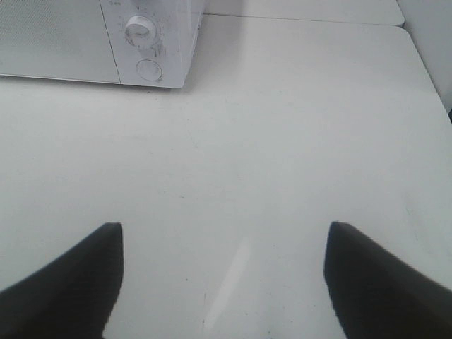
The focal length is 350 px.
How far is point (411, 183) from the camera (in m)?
0.440
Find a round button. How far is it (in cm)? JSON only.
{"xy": [148, 68], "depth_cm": 49.6}
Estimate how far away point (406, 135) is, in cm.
49.4
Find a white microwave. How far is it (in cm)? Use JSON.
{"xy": [138, 42], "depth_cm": 44.5}
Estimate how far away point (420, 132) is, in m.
0.499
